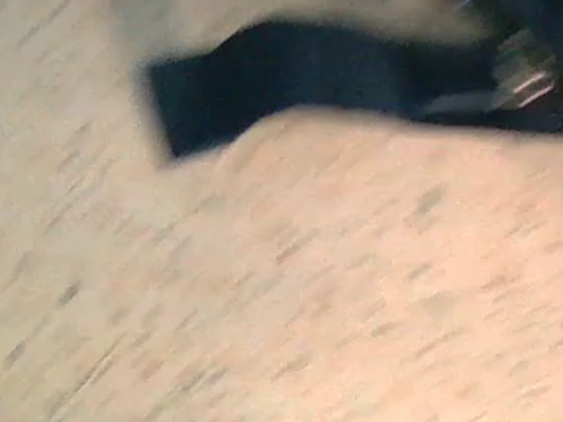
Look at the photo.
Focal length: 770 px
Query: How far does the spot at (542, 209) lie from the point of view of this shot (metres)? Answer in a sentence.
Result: From where the picture was taken, the spot at (542, 209) is about 0.204 metres away.
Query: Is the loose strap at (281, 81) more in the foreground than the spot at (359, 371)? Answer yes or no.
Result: yes
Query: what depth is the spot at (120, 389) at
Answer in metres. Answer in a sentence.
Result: The estimated depth of the spot at (120, 389) from the camera is 0.198 metres.
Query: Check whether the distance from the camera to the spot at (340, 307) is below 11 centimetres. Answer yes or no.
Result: no
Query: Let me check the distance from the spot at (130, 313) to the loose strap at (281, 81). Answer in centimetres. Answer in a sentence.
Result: The estimated distance from the loose strap at (281, 81) to the spot at (130, 313) is 7.0 centimetres.
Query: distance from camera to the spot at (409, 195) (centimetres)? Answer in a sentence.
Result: In camera coordinates, the spot at (409, 195) has a depth of 20.1 centimetres.
